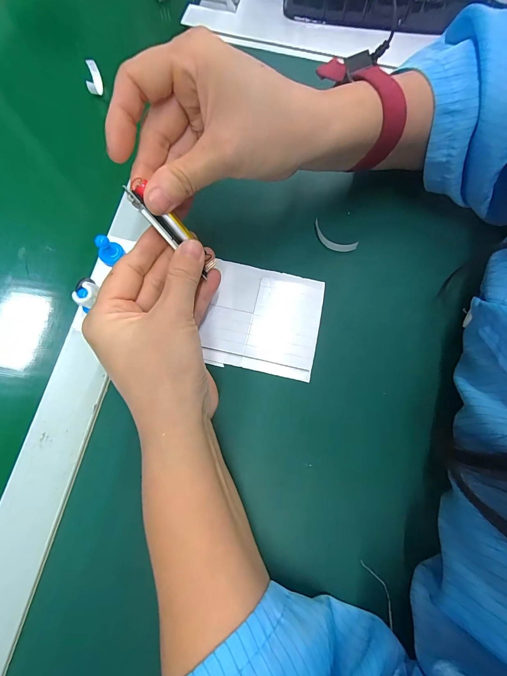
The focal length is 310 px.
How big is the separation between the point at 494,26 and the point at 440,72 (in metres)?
0.050

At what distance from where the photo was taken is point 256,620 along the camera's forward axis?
0.460 feet

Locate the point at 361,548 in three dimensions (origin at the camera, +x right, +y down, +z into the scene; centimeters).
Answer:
(6.9, 13.5, 20.0)

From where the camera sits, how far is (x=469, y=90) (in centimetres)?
19.6

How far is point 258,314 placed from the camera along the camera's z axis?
0.234m

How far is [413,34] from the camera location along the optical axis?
0.323 meters

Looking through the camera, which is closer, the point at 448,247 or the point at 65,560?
the point at 448,247

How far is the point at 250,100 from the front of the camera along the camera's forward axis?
15.6 cm

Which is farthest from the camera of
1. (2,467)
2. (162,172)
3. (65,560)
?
(2,467)

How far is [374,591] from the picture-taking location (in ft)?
0.622

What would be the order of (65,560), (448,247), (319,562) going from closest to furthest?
(319,562) → (448,247) → (65,560)

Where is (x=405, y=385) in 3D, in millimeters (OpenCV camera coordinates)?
(110, 34, 225)

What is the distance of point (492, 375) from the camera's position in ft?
0.599

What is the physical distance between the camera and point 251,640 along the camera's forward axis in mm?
134

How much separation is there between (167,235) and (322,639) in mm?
231

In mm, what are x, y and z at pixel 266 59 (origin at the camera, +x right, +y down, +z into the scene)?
(13, -288, 322)

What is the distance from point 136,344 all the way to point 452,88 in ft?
0.811

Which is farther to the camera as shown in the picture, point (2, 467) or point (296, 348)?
point (2, 467)

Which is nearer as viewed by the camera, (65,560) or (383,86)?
(383,86)

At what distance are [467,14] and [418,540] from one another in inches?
14.28

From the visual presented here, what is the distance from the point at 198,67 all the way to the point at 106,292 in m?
0.121

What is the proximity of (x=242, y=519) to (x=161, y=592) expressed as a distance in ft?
0.163

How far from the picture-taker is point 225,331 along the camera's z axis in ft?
0.752
